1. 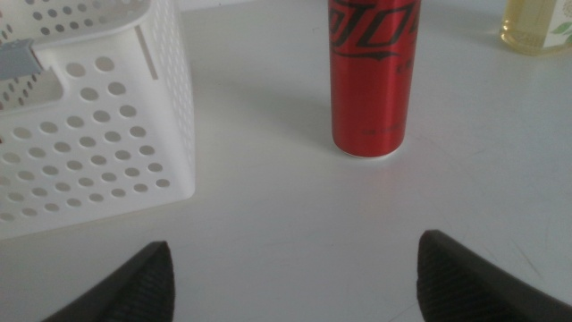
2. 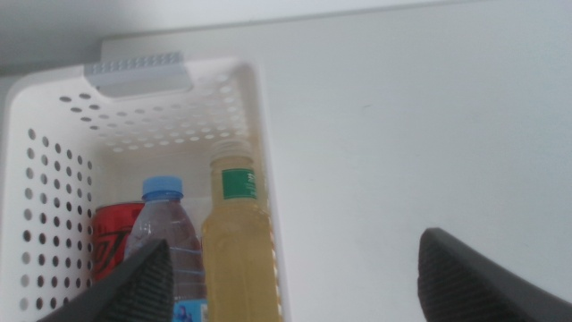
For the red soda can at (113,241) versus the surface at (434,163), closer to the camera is the red soda can at (113,241).
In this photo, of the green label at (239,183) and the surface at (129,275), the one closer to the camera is the surface at (129,275).
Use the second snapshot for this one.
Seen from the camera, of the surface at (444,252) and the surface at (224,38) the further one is the surface at (224,38).
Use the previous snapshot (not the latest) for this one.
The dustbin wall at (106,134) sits 259 millimetres from the camera.
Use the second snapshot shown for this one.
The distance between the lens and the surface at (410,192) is 410 millimetres.
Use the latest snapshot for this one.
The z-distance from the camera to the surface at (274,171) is 425 millimetres.
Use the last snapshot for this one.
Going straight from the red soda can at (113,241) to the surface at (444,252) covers 305 millimetres.
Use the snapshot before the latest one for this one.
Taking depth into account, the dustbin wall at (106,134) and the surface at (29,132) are 41 millimetres apart.
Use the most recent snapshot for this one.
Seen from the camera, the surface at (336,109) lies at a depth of 445 millimetres.
